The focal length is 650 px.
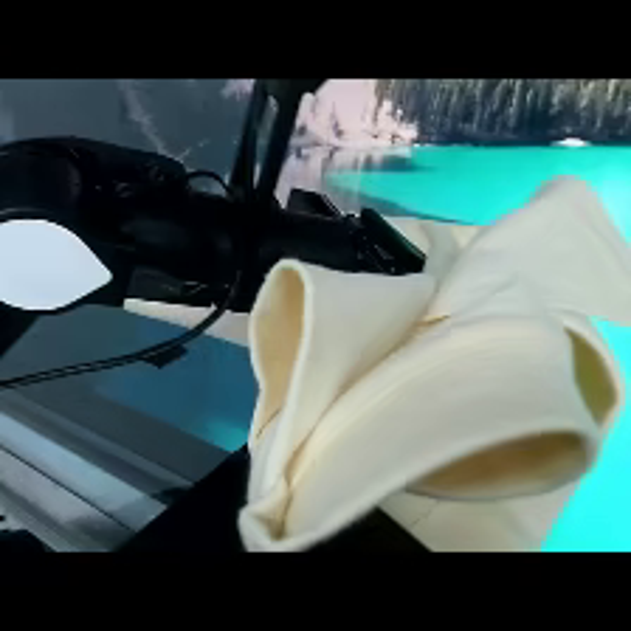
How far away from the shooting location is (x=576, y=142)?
394mm

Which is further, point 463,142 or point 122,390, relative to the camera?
point 122,390

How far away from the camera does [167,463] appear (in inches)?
23.91

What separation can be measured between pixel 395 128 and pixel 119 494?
0.431 metres

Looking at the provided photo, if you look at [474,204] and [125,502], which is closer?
[474,204]

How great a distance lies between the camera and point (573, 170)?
1.295 ft

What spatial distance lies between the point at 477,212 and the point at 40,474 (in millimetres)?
555

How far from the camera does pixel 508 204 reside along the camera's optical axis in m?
0.418

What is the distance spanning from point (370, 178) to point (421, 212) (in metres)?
0.053

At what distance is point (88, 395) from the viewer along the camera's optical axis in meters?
0.687

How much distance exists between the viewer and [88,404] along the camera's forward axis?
27.03 inches

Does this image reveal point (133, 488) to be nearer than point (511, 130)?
No

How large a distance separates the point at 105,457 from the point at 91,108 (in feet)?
1.237

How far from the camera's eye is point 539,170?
16.05 inches

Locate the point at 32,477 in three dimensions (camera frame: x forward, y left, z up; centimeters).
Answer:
(74.6, 27.9, -14.5)

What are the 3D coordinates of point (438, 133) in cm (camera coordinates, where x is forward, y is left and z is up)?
(45.1, -11.4, 15.2)

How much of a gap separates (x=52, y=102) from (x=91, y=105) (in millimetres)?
77

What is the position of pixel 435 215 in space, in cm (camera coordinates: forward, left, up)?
(44.9, -11.2, 9.5)

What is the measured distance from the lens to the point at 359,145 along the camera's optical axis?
1.609 ft

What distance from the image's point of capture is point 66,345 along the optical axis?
717 mm

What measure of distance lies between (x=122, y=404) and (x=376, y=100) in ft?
1.222
